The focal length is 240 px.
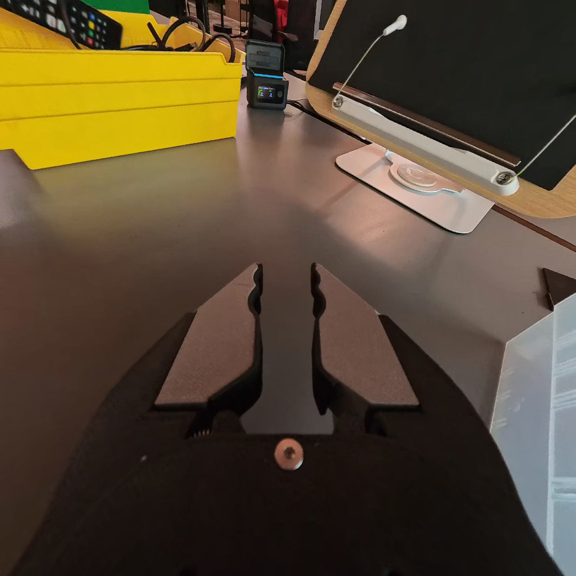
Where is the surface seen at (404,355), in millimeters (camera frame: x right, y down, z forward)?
(37, 22, 77)

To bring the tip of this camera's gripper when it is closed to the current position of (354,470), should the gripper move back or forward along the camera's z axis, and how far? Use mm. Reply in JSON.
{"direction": "back", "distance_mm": 105}

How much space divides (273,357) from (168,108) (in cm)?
33.7

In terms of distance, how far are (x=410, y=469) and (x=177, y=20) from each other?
1.937 ft

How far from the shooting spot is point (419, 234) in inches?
11.98

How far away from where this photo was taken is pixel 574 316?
0.516 feet

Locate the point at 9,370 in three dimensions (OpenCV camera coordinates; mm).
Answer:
(-174, 52, 151)

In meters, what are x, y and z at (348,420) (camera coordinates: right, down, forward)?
(0.015, 0.032, 0.059)

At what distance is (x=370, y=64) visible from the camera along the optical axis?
0.271 metres

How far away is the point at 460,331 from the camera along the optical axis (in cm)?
22.0

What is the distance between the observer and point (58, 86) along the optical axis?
0.771 feet

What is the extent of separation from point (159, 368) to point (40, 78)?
328 millimetres

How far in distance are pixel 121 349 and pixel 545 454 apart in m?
0.251

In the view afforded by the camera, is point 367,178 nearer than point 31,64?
No

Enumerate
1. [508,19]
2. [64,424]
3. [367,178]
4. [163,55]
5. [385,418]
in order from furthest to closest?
[367,178] > [163,55] > [508,19] > [64,424] > [385,418]

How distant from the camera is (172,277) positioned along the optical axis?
0.695ft

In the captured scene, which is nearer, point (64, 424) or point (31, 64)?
point (64, 424)

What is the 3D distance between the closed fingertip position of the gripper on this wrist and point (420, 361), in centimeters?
9.6

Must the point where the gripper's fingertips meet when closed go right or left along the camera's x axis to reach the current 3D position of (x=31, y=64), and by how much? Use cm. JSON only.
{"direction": "left", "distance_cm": 22.8}

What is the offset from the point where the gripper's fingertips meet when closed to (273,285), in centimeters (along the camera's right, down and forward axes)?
(-1.3, 1.2, 6.9)

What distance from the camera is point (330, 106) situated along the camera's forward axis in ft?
0.993

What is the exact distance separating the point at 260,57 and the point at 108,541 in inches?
25.39

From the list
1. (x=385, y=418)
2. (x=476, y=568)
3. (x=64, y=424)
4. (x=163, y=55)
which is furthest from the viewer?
(x=163, y=55)

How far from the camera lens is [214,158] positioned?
0.345 metres

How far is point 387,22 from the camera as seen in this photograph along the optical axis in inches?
10.15

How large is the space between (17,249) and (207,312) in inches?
9.15
